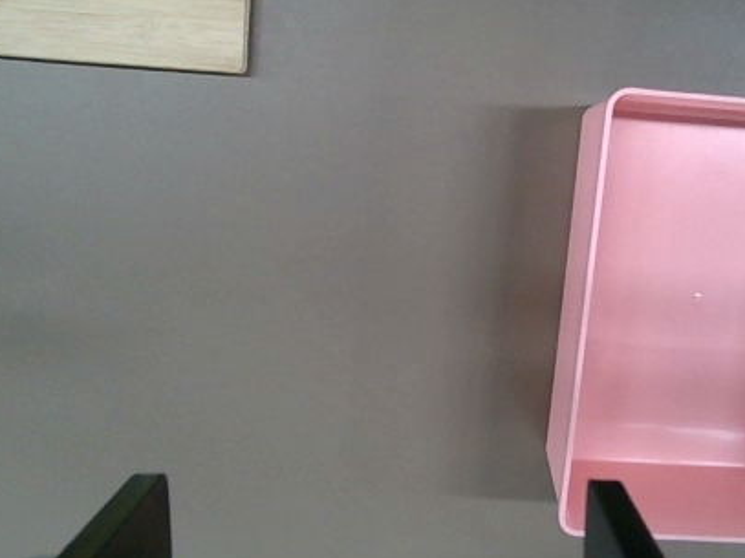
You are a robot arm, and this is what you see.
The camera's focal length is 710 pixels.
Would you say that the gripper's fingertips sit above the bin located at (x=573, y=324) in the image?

no

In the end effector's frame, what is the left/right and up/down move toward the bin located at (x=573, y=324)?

right 12.1 centimeters, down 5.0 centimeters

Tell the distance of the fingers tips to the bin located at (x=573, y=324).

38.7 centimeters

